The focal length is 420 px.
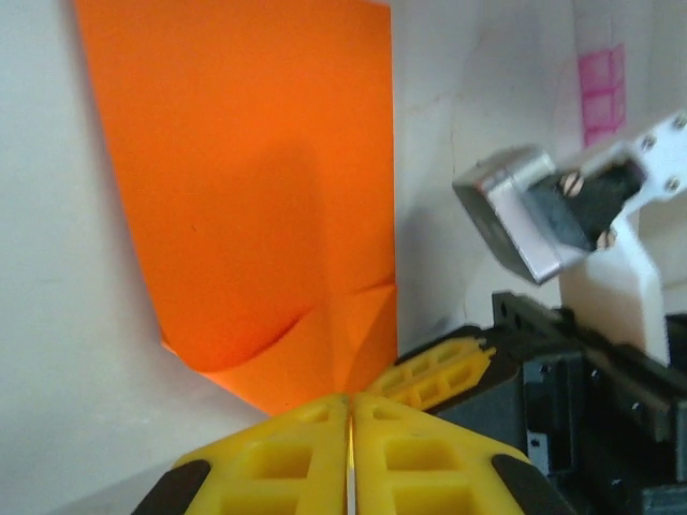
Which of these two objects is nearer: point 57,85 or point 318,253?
point 57,85

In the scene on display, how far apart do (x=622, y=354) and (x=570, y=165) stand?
0.06 meters

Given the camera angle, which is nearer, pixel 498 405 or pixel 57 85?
pixel 57 85

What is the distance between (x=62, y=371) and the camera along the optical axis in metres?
0.10

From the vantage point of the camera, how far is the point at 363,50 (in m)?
0.15

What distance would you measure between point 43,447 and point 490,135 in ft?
0.75

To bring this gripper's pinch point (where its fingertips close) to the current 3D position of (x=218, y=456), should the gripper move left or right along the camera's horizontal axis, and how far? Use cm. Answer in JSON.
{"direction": "left", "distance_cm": 2.1}

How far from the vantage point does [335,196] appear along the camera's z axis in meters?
0.15

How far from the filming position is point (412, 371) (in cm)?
16.7

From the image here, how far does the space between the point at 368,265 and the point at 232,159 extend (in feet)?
0.22

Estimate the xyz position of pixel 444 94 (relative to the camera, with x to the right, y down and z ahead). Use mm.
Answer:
(47, -76, 196)

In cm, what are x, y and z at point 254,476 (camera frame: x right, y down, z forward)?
(-1.3, 3.3, 6.2)

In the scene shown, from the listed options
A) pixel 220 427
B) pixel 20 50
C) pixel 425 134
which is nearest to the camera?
pixel 20 50

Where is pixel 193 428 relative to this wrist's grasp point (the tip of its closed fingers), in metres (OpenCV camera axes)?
(-0.044, 0.014, 0.026)

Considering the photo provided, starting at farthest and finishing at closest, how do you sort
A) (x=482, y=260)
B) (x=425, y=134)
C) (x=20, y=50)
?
(x=482, y=260), (x=425, y=134), (x=20, y=50)

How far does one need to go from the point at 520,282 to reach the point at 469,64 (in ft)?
0.46

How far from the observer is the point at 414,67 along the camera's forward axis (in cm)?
17.9

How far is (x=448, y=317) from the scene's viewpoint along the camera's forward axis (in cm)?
21.3

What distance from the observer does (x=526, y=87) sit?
0.26 m

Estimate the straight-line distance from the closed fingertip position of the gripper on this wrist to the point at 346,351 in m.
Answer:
0.06

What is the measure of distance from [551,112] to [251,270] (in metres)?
0.26

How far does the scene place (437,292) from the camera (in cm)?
20.4

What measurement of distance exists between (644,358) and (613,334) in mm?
16

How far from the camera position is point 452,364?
153mm

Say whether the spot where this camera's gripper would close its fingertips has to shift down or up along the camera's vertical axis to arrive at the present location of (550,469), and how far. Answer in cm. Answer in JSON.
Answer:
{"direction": "down", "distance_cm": 3.4}

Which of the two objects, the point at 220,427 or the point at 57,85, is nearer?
the point at 57,85

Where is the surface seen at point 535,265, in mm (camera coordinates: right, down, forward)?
(60, 3, 132)
